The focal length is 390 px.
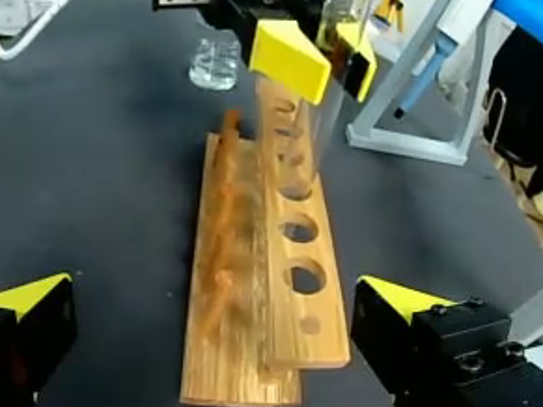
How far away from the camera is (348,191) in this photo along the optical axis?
374 millimetres

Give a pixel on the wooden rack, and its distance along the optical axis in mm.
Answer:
(264,249), 202 mm

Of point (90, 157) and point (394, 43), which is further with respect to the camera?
point (394, 43)

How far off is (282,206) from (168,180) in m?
0.147

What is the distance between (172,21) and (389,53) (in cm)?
35.8

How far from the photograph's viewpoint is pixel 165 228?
29.1 cm

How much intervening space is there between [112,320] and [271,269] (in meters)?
0.116

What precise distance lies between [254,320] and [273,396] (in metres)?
0.053

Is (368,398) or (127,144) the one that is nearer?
(368,398)

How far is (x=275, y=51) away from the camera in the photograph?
6.62 inches

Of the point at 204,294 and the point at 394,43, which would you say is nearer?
the point at 204,294

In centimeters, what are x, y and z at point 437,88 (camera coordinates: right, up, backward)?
(29.7, 18.9, -62.9)

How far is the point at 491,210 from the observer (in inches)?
16.17

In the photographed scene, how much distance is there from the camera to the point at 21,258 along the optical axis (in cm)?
23.4

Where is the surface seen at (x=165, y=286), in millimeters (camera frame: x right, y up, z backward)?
(-70, -58, -256)

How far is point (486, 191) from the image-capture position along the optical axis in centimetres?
43.7

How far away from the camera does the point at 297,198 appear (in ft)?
0.751

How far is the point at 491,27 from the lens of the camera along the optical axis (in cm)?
33.0

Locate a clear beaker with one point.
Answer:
(213,60)
